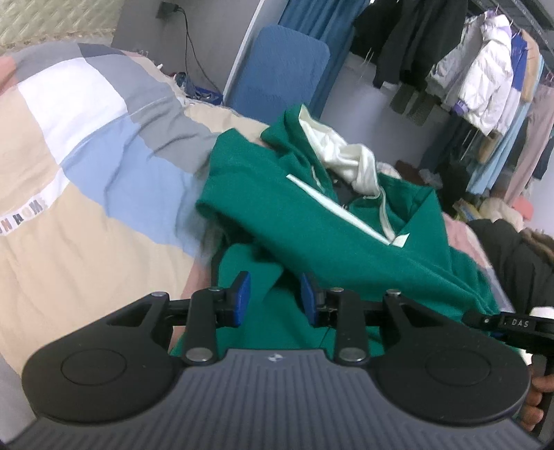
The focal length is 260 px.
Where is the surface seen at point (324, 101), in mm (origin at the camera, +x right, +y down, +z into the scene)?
(408, -1002, 2077)

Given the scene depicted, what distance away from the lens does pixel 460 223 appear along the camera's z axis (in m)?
0.710

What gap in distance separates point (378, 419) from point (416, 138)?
8.913 feet

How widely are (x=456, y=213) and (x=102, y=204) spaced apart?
211.3 centimetres

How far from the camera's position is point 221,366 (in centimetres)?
5.8

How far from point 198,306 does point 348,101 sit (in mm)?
2423

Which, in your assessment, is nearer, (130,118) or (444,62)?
(130,118)

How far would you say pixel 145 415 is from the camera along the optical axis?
3.8 centimetres

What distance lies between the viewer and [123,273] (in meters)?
0.217

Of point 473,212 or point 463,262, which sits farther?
point 473,212

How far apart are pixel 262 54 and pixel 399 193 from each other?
3.279ft

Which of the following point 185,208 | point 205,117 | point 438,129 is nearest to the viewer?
point 185,208

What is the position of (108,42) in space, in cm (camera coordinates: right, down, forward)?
(-60.5, -62.9, 62.8)

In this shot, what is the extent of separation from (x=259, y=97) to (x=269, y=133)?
2.557ft

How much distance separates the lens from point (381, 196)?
0.468 meters

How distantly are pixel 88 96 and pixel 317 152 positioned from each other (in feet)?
1.461

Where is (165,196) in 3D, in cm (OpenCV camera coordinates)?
(-15.3, -3.0, 33.6)

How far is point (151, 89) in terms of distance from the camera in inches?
17.47

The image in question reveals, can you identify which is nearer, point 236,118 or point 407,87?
point 236,118

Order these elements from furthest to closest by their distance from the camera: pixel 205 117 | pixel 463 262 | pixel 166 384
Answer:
pixel 205 117
pixel 463 262
pixel 166 384

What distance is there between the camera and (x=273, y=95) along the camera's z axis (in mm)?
1207

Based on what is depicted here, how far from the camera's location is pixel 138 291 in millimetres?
210

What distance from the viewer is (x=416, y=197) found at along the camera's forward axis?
0.481 m
